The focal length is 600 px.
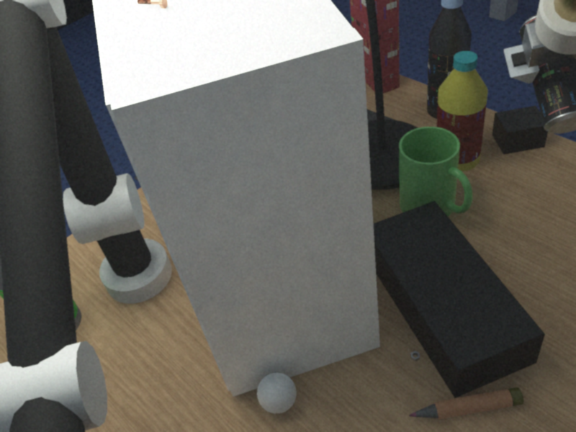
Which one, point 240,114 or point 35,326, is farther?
point 35,326

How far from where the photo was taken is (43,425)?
1.422 feet

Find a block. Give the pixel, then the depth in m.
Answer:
(519,129), 0.869 m

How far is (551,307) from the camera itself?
2.317 feet

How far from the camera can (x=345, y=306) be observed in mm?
625

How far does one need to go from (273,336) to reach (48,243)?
0.24 m

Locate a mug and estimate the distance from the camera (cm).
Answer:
(431, 176), 76.4 cm

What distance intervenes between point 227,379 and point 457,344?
248mm

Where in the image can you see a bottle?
(464,108)

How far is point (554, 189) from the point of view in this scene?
2.747 ft

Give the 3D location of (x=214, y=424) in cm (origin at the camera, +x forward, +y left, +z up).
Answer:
(66.3, 8.1, -23.0)

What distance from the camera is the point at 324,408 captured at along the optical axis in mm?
658

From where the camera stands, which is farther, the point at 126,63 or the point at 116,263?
the point at 116,263

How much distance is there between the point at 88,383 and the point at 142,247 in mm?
310

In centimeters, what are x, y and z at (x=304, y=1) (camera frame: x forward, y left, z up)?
(47.0, -1.3, 16.8)

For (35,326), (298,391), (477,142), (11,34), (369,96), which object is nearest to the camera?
(35,326)

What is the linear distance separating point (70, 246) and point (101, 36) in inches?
19.20

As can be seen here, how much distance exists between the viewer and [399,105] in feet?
3.35

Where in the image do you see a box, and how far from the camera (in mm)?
(453, 300), 662 mm

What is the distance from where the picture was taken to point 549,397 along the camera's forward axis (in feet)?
2.07

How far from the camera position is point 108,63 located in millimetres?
445
